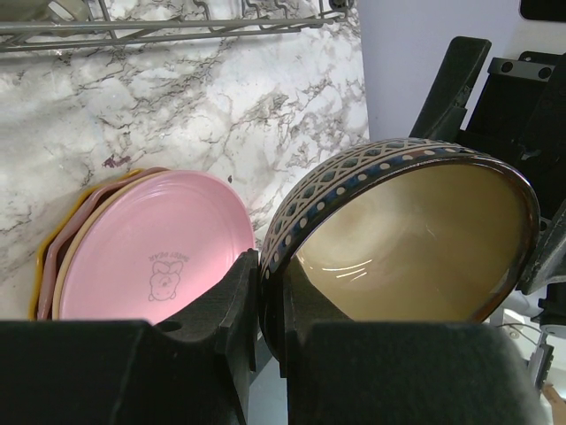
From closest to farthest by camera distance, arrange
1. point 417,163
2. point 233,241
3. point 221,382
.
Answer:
point 221,382 → point 417,163 → point 233,241

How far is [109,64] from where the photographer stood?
29.2 cm

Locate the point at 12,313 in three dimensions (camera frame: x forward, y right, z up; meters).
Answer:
(0.253, -0.201, -0.071)

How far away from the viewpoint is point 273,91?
48.3 centimetres

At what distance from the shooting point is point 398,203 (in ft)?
0.532

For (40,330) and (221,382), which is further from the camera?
(221,382)

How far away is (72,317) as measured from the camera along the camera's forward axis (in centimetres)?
22.6

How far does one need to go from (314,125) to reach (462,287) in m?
0.459

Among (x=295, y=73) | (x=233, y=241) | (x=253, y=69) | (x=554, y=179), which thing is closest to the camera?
(x=554, y=179)

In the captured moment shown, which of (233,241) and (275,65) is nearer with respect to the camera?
(233,241)

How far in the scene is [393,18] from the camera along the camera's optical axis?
680 mm

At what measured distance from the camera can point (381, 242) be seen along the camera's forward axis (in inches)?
6.77

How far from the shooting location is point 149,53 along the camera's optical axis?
0.322 meters

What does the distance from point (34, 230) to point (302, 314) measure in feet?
0.864

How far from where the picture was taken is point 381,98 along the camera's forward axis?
30.17 inches

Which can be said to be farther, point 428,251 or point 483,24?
point 483,24

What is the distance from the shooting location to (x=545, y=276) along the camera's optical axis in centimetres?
14.6

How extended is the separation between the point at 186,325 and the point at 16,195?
0.250m

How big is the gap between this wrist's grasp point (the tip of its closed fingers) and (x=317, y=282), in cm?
3.0

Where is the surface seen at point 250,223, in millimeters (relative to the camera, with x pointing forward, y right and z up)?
(362, -37, -7)

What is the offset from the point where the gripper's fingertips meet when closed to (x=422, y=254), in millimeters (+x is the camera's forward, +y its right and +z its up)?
(20, 74, 0)

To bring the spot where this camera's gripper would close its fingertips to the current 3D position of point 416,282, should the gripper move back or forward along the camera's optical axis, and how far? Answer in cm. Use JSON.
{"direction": "forward", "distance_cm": 2.1}

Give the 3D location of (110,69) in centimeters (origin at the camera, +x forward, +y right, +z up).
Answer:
(29.3, -15.0, 12.6)

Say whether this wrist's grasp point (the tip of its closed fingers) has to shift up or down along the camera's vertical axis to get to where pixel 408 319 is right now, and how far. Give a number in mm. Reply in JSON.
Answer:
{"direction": "down", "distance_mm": 31}

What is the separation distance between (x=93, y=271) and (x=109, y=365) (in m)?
0.247

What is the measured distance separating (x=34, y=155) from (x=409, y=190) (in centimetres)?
26.3

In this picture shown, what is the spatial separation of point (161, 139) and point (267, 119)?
0.582 feet
